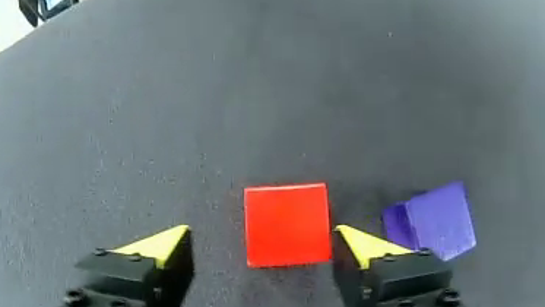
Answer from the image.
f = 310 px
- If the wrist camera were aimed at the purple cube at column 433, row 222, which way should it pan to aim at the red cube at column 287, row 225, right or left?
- left
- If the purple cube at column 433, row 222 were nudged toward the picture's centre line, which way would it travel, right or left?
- left
